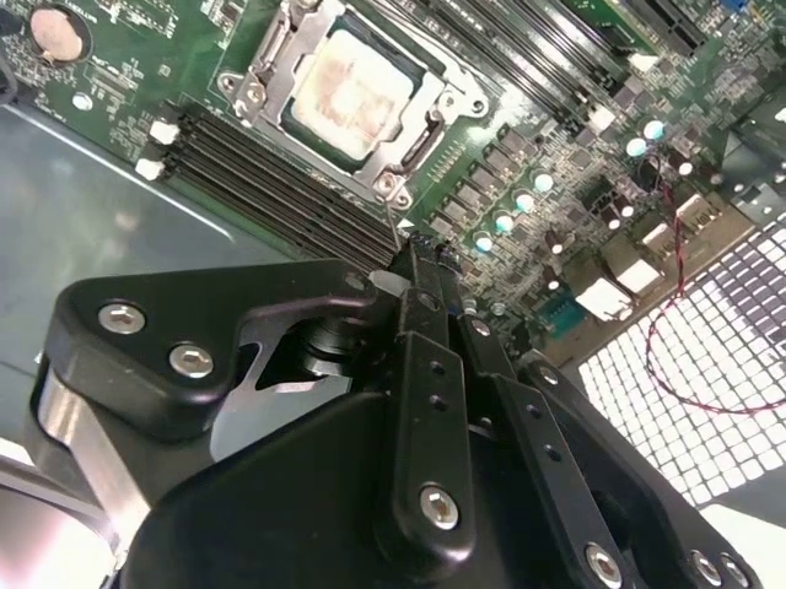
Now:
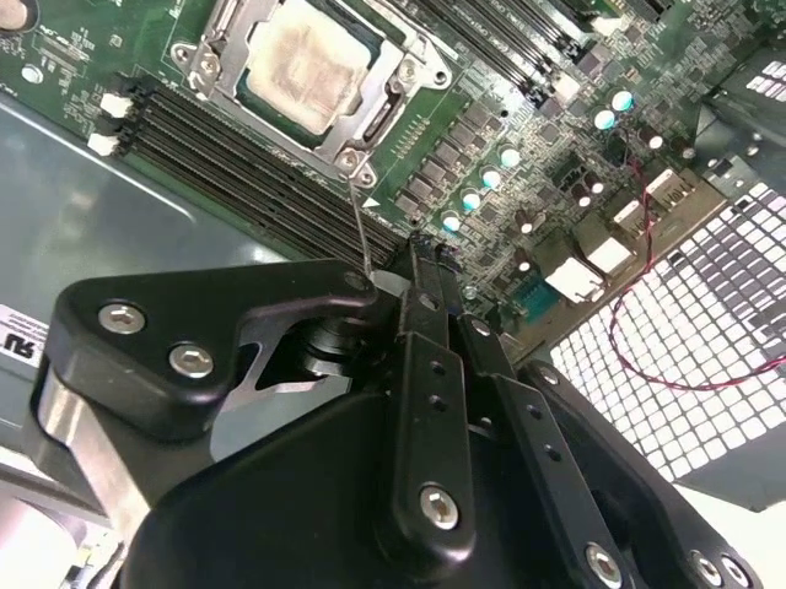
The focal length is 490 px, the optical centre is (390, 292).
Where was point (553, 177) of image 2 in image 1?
[583, 200]
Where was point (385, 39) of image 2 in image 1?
[427, 71]
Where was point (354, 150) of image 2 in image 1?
[392, 174]
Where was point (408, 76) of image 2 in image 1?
[447, 105]
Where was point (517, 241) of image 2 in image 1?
[546, 260]
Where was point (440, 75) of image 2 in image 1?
[477, 104]
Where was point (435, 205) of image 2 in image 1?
[467, 226]
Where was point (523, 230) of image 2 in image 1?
[554, 250]
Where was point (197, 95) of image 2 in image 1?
[241, 121]
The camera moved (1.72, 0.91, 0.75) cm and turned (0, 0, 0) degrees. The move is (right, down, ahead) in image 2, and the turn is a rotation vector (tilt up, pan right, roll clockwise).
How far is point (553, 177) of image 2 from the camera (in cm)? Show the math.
Match in image 1: (583, 200)
Lens distortion: small
With the camera's turn undone = (583, 200) rotated by (0, 0, 0) degrees = (583, 200)
Disparity in x = 583 - 553 = 30 px
Pixels from centre = 583 - 390 = 193 px
Depth = (focal length × move right - pixels from centre × move ahead) / disparity = (490 × 1.72 - 193 × 0.75) / 30 = (842.8 - 144.75) / 30 = 698.05 / 30 = 23.3 cm
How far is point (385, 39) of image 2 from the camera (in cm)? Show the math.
Match in image 1: (427, 71)
Lens distortion: small
With the camera's turn undone = (427, 71) rotated by (0, 0, 0) degrees = (427, 71)
Disparity in x = 427 - 385 = 42 px
Pixels from centre = 427 - 390 = 37 px
Depth = (focal length × move right - pixels from centre × move ahead) / disparity = (490 × 1.72 - 37 × 0.75) / 42 = (842.8 - 27.75) / 42 = 815.05 / 42 = 19.4 cm
